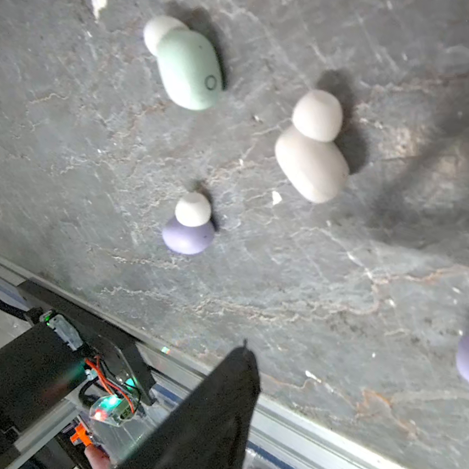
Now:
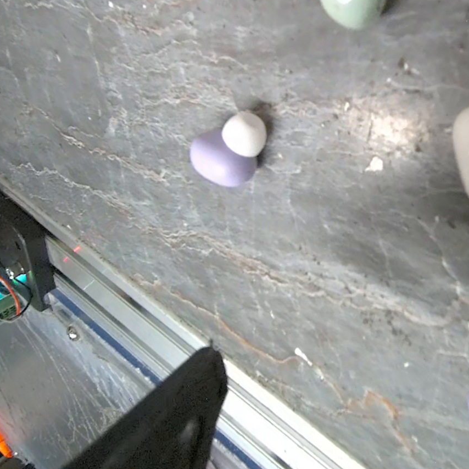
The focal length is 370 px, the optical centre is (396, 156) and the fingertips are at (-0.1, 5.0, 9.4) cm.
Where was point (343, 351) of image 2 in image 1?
[332, 361]
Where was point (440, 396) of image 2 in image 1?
[407, 374]
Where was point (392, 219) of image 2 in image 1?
[306, 235]
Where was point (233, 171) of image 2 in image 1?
[194, 239]
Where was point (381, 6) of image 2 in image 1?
[215, 84]
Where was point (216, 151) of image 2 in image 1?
[177, 229]
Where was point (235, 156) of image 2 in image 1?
[189, 228]
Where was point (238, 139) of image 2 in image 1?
[188, 215]
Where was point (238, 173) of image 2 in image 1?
[198, 240]
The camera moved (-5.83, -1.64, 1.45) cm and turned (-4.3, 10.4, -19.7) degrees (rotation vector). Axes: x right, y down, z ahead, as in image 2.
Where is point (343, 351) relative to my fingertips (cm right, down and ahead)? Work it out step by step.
Same point in image 1: (332, 361)
Lens distortion: small
With the camera's turn undone = (332, 361) rotated by (4.3, -10.4, 19.7) degrees = (200, 293)
Shift in x = 200 - 343 = -143 px
Pixels from centre = 200 - 396 = -196 px
Depth = (focal length * move right - pixels from centre * move ahead) / shift = (370 * (-5.83) - (-196) * 1.45) / (-143) = (-2157.1 - (-284.2)) / (-143) = -1872.9 / (-143) = 13.1 cm
Right of the camera ~ -1.9 cm
Down from the camera ~ 6.5 cm
Offset = (right, down, depth) - fingertips = (-1.9, 6.5, 13.1) - (-0.1, 5.0, 9.4) = (-1.8, 1.5, 3.7) cm
Would the fingertips close on that exact spot? no
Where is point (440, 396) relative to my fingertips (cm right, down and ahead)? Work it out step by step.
Same point in image 1: (407, 374)
Lens distortion: small
With the camera's turn undone = (407, 374) rotated by (4.3, -10.4, 19.7) degrees = (272, 324)
Shift in x = 272 - 440 = -168 px
Pixels from centre = 272 - 396 = -124 px
Depth = (focal length * move right - pixels from centre * move ahead) / shift = (370 * (-5.83) - (-124) * 1.45) / (-168) = (-2157.1 - (-179.8)) / (-168) = -1977.3 / (-168) = 11.8 cm
Right of the camera ~ 1.4 cm
Down from the camera ~ 7.2 cm
Offset = (right, down, depth) - fingertips = (1.4, 7.2, 11.8) - (-0.1, 5.0, 9.4) = (1.5, 2.2, 2.4) cm
Would the fingertips close on that exact spot? no
